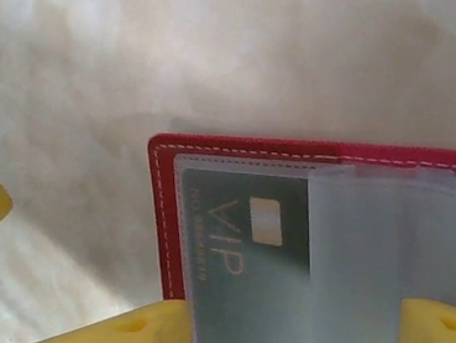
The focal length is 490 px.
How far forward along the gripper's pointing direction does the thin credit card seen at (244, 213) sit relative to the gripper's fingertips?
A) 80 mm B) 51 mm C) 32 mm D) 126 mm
C
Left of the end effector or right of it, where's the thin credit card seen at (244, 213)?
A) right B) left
B
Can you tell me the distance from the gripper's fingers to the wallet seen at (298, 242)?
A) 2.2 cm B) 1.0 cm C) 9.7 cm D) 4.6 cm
A
